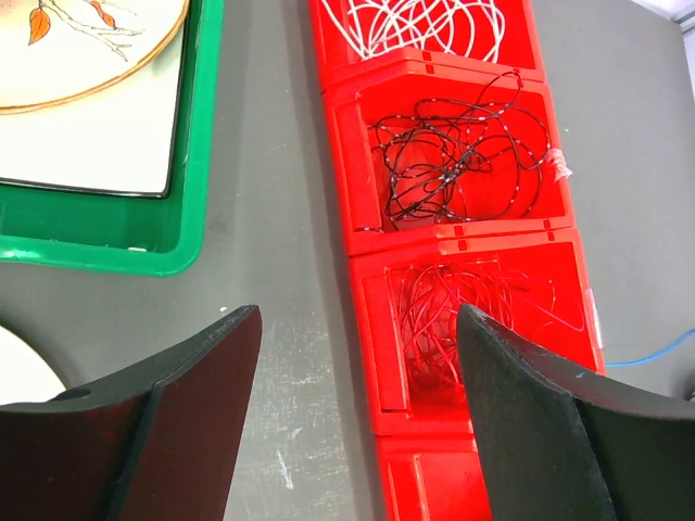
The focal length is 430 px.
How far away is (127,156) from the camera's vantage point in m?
0.24

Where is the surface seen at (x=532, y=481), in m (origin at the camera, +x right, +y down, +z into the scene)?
(0.036, 0.044, 0.084)

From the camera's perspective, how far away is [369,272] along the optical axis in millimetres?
284

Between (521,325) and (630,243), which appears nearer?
(521,325)

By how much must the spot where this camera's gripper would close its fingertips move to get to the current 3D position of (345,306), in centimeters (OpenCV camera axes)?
(-0.6, 1.5, 16.9)

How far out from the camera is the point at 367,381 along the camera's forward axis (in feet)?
0.94

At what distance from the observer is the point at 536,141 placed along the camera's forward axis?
1.119 ft

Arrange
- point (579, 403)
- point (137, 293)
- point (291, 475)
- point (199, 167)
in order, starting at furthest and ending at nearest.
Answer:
point (291, 475), point (137, 293), point (199, 167), point (579, 403)

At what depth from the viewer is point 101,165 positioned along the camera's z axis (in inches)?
9.40

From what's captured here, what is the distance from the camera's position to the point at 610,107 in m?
0.53

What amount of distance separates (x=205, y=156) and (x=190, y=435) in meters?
0.17

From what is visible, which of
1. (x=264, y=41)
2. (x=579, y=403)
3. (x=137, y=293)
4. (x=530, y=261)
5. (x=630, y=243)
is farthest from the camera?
(x=630, y=243)

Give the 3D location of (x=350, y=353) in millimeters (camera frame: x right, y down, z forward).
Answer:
(-2, 68, 314)

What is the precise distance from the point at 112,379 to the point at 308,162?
25.8 centimetres

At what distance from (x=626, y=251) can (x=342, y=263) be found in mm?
371

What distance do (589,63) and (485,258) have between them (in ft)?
1.13

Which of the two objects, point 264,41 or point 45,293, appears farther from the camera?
point 264,41

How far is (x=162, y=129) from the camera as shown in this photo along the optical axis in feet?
0.84

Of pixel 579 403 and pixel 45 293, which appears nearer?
pixel 579 403

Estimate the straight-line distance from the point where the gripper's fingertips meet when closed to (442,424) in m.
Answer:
0.15

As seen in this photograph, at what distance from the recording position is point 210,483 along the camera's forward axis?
101 millimetres

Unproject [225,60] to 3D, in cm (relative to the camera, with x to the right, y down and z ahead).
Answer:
(-9.2, -14.5, 30.4)

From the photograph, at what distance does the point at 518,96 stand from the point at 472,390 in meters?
0.28

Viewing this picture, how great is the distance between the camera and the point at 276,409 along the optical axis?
0.928ft

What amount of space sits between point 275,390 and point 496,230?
18.5 centimetres

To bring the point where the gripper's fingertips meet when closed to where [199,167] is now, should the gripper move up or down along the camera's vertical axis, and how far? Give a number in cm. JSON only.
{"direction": "up", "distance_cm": 6.9}

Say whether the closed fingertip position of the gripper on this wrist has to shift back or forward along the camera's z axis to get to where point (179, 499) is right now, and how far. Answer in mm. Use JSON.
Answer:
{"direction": "back", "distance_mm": 64}
